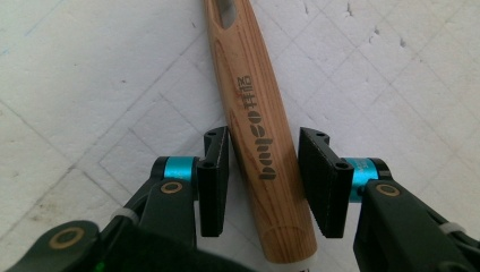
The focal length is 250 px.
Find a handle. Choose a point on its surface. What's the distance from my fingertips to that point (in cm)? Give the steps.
Where the fingertips would meet: at (262, 149), depth ≈ 11.2 cm
Handle: at (254, 110), depth ≈ 7.9 cm
Ahead = object depth − fingertip depth = 7.9 − 11.2 = -3.3 cm
Right of the fingertips ≈ -0.6 cm
Down from the fingertips ≈ -1.5 cm
Total distance = √(ahead² + right² + down²) = √((-3.3)² + (-0.6)² + (-1.5)²) = 3.7 cm
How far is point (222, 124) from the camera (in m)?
0.108
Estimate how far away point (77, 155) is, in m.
0.101
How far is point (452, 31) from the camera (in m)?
0.118
